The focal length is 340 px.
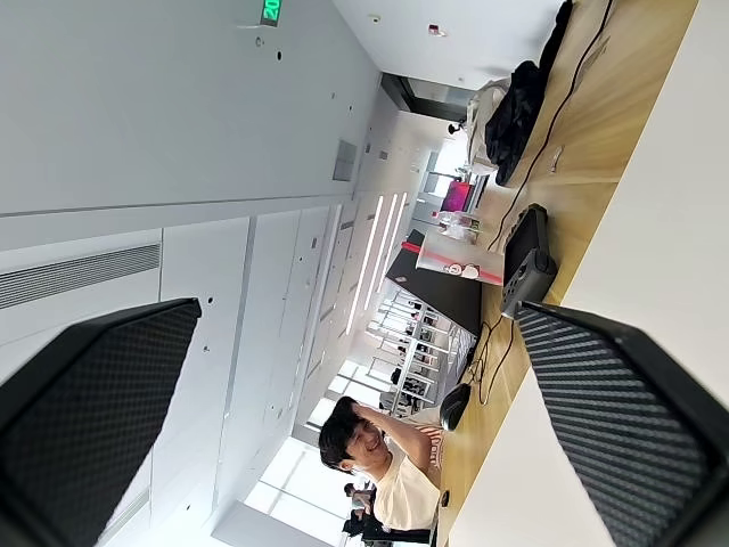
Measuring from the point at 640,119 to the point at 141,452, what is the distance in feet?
1.471

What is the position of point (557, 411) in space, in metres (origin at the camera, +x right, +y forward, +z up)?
(0.043, 0.077, -0.027)

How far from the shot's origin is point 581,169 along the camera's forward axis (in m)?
0.448

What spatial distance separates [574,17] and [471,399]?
0.869m

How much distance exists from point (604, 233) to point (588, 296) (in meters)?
0.063

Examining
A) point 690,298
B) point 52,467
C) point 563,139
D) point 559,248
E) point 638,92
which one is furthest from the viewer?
point 563,139

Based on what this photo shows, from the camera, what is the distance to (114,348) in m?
0.061

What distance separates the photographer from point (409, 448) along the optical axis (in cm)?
101.9

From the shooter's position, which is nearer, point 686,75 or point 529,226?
point 686,75

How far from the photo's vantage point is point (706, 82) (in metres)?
0.236

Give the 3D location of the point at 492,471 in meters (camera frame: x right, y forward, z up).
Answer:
(0.152, 0.415, -0.215)

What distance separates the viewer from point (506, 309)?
461 mm

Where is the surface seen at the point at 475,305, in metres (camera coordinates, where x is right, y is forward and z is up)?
(0.244, 0.767, -0.030)

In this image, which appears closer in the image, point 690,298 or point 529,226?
point 690,298

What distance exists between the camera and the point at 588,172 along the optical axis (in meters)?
0.422

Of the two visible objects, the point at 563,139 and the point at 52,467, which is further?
the point at 563,139

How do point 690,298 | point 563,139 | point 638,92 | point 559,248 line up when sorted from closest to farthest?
point 690,298 < point 638,92 < point 559,248 < point 563,139

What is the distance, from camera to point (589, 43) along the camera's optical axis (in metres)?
0.593

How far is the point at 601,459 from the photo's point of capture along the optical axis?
6.2 centimetres

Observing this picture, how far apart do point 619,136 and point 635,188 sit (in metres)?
0.108

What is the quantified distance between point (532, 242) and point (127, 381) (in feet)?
1.660

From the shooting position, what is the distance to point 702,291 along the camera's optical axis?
0.628ft

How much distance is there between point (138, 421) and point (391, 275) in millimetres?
667
